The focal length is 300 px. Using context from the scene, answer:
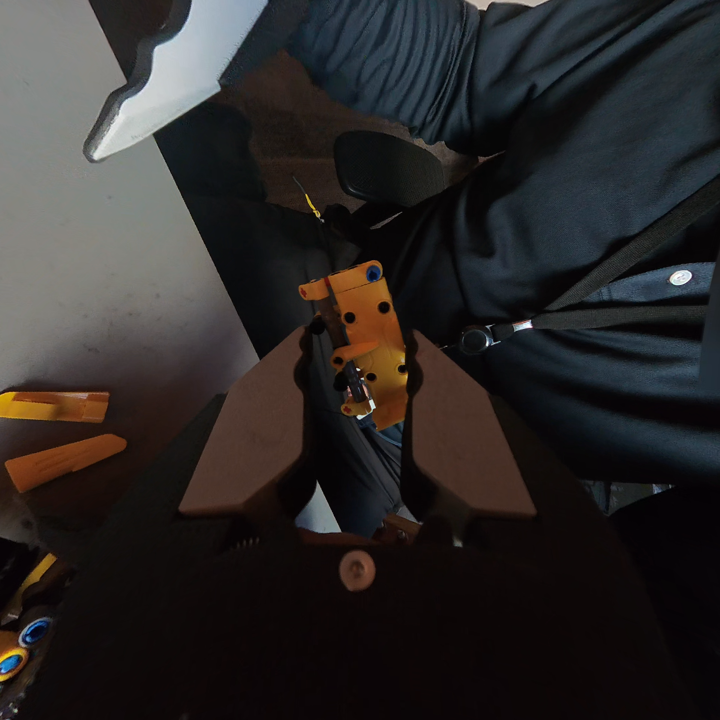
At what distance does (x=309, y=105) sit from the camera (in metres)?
1.115

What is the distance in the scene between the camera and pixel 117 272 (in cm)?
15.9

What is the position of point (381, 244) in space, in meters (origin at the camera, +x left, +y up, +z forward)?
(-0.027, 0.145, 0.378)

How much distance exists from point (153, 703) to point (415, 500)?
0.054 meters

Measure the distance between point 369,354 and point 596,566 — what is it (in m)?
0.100

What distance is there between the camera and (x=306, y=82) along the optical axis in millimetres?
1110

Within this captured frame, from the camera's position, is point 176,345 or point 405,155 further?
point 405,155

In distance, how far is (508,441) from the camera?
7.7 centimetres

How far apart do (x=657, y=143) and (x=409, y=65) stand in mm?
218

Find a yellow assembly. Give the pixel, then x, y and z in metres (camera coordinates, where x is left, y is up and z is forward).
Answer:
(366, 342), at (-0.003, 0.008, 0.136)

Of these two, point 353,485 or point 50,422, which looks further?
point 353,485

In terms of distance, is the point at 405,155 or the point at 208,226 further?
the point at 405,155

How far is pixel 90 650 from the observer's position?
4.5 cm

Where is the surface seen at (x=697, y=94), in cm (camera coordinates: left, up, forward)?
(-21.1, 16.6, 18.9)

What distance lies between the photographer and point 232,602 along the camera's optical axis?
46mm

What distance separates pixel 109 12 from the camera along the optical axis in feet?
2.286

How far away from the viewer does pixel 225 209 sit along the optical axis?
0.319 meters

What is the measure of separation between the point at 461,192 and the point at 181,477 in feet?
1.125
